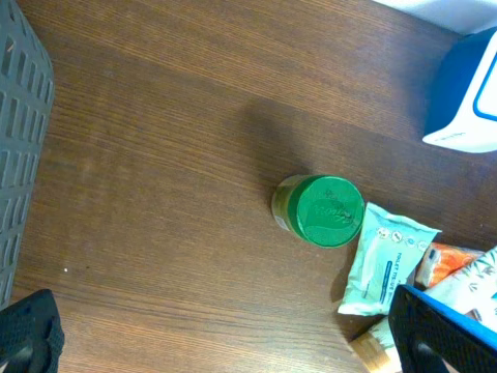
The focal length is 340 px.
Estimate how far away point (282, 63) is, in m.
0.381
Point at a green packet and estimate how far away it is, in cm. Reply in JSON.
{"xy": [397, 238], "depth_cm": 37.5}
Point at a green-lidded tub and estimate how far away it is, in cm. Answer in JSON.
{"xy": [316, 201], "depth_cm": 29.7}
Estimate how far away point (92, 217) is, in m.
0.354
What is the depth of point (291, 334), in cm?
39.2
